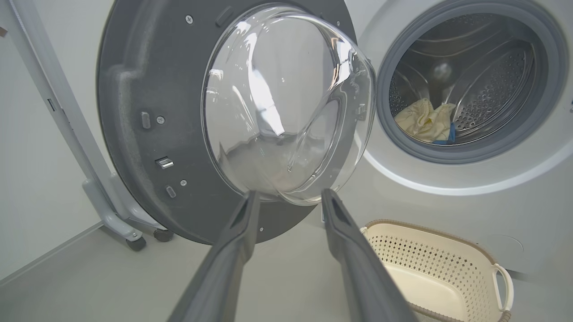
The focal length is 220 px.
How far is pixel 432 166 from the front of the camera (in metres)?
0.53

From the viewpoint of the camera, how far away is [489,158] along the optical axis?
0.47 m

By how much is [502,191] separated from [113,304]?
2.917 feet

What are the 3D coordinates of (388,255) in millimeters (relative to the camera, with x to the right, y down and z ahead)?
(284, 237, 612)

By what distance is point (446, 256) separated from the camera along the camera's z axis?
0.51m

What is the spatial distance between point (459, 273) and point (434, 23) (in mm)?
531

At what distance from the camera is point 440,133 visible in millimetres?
596

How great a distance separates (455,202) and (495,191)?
8.1 cm

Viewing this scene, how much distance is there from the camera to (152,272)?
0.52m

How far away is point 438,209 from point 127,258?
81.1 cm

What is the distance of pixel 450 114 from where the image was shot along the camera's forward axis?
57.7 cm

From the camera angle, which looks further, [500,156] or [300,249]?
[300,249]

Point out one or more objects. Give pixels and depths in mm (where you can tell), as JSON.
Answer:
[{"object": "floor", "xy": [111, 277], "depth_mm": 502}, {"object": "washing machine door", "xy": [134, 112]}]

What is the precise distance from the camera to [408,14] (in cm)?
42.2

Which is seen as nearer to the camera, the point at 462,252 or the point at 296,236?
the point at 462,252

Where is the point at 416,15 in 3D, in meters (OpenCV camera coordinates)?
(0.253, -0.309, 0.417)

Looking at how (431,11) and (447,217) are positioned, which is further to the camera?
(447,217)

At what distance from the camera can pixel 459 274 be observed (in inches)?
18.84
